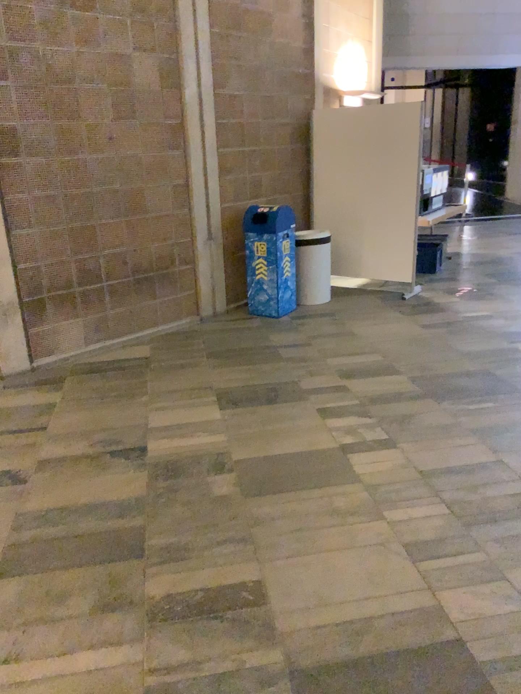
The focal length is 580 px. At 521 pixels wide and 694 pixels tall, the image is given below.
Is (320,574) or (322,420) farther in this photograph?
(322,420)

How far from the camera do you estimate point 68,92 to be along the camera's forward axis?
4.26 metres

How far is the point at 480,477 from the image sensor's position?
2.82 meters

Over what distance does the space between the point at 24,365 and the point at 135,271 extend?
1217 mm

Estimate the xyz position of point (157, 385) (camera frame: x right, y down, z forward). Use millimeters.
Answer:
(-728, 326, 4105)

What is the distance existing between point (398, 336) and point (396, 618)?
312cm

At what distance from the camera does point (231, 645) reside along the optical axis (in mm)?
1933

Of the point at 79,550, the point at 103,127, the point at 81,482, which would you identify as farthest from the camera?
the point at 103,127

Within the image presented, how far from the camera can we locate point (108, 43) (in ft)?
14.5

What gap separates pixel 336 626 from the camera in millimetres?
1990

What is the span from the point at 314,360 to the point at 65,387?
6.10 feet

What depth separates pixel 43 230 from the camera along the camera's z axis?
4340 mm

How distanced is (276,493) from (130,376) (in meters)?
1.88

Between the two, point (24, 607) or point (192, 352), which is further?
point (192, 352)

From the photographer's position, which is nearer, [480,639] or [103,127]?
[480,639]

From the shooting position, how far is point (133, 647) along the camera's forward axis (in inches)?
76.3

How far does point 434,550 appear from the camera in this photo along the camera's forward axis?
7.69 feet

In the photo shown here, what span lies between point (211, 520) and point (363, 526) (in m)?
0.68

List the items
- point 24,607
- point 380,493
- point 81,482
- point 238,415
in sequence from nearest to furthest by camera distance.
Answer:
point 24,607
point 380,493
point 81,482
point 238,415

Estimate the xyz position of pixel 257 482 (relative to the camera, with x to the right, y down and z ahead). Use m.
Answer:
(-0.01, 0.72, 2.88)

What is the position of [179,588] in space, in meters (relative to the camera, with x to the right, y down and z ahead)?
(-0.31, 0.95, 2.19)

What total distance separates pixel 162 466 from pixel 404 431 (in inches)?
54.4

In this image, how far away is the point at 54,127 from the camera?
4.24 m
